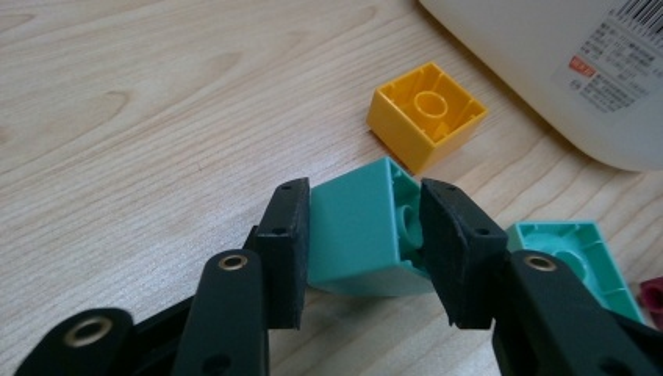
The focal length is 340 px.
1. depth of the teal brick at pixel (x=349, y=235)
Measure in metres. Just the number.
0.083
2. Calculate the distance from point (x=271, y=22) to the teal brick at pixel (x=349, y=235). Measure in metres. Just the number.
0.134
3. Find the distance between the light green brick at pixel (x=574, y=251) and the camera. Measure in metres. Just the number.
0.119
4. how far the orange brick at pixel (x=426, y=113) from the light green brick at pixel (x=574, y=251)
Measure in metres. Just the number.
0.072
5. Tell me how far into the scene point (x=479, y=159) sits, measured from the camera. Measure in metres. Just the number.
0.145
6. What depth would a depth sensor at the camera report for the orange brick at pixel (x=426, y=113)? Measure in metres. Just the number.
0.133
